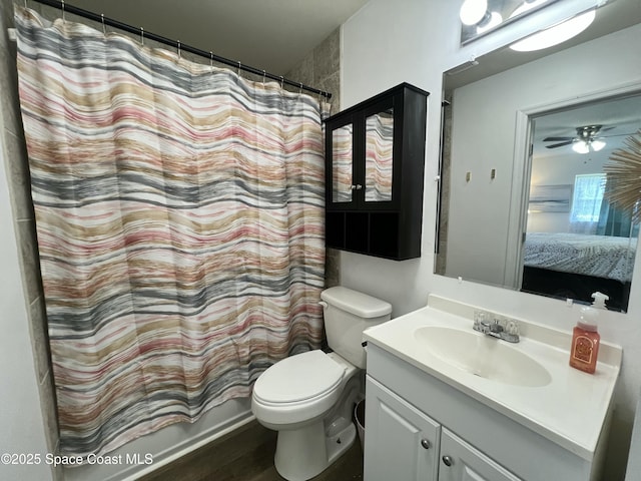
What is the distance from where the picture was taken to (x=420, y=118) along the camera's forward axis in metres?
1.23

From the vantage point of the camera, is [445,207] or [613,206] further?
[445,207]

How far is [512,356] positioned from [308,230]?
116cm

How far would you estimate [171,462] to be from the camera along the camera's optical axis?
1380 mm

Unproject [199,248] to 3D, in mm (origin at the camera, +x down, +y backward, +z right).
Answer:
(38, -1327, -612)

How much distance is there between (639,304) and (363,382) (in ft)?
4.41

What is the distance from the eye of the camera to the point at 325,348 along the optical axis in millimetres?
1910

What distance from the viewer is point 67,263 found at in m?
1.05

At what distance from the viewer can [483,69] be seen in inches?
42.5

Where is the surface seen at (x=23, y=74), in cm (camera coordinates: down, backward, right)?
(-59, -93, -105)

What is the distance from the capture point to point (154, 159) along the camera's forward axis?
1.18m

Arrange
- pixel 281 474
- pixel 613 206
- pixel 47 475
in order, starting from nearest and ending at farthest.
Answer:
pixel 613 206 < pixel 47 475 < pixel 281 474

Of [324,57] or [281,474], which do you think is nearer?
[281,474]

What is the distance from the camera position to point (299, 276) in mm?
1719

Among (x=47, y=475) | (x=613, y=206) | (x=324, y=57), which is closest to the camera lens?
(x=613, y=206)

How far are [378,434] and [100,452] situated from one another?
1.25 m

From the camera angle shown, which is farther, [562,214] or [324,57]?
[324,57]

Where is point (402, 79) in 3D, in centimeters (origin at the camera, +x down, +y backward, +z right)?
(-83, -134, 42)

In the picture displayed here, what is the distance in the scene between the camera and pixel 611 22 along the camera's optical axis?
31.2 inches

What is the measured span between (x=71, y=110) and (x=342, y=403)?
188 cm

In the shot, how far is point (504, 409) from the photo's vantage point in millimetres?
646

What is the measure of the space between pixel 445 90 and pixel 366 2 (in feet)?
2.51

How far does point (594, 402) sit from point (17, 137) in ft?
6.66
